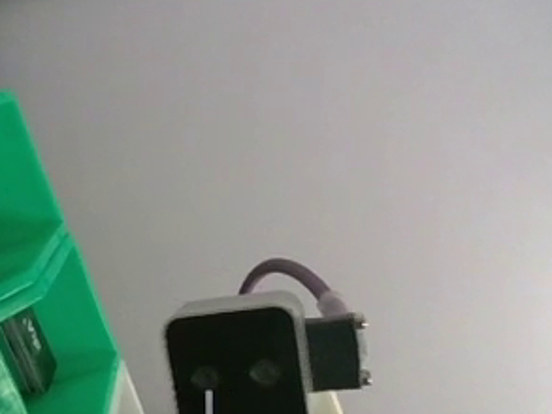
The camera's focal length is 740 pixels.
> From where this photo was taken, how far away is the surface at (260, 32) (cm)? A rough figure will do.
85
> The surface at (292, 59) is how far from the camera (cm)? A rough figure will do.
85
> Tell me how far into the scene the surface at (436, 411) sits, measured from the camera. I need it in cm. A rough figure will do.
77
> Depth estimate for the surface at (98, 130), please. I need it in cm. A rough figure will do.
84
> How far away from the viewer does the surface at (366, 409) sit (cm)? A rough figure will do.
77
